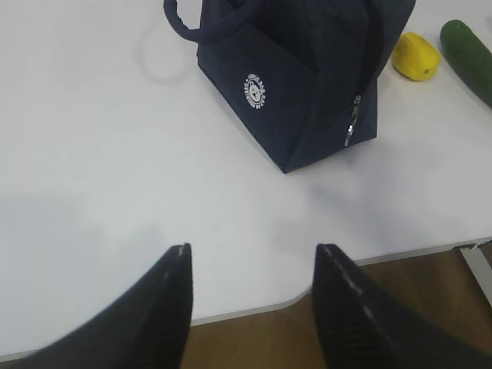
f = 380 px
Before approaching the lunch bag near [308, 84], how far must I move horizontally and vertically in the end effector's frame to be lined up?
Right: 3.9 centimeters, up: 3.8 centimeters
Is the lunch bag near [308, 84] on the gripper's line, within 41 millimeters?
No
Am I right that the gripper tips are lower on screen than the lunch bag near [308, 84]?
Yes
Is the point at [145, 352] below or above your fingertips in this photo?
Below
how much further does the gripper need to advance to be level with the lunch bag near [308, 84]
17.0 centimeters
